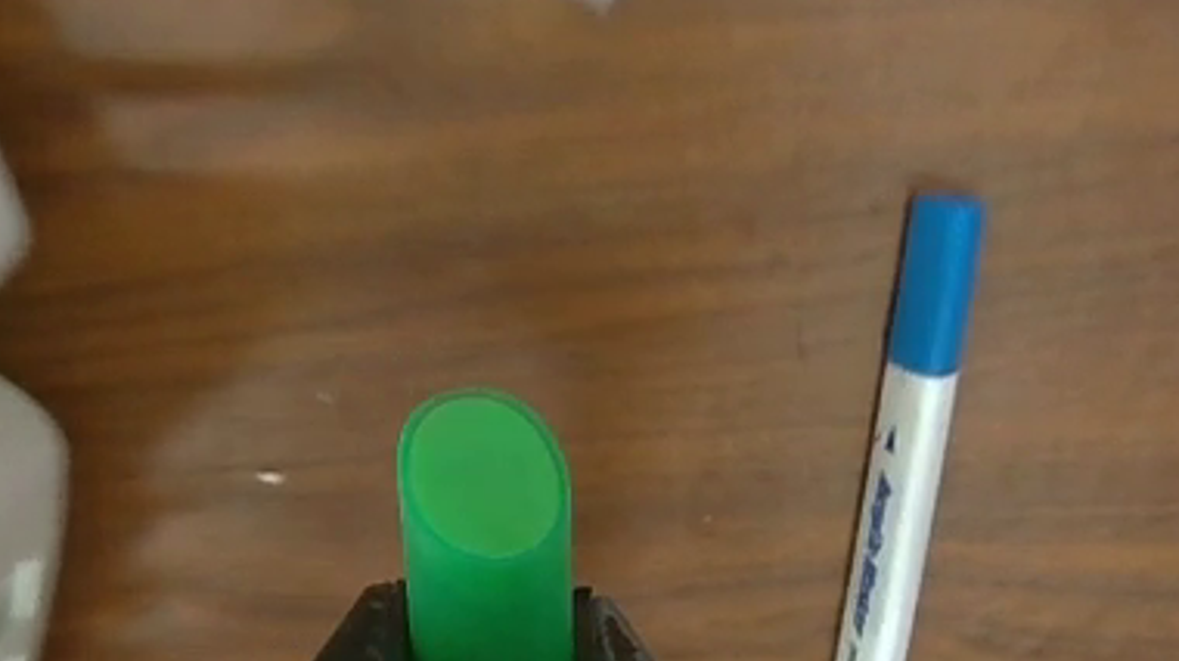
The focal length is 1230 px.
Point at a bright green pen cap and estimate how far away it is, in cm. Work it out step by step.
Location: (479, 467)
Edge pixels: (407, 598), (572, 593)
Apparent size = √((572 − 407)² + (598 − 593)²) = 165 px
Actual size ≈ 1.5 cm
Distance = focal length × actual size ÷ apparent size = 1230 × 1.5 ÷ 165 = 11.2 cm
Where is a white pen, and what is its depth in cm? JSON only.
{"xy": [941, 240], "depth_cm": 20.9}
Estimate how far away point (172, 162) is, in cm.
22.9
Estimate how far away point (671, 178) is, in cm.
22.0
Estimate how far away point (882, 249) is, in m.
0.220
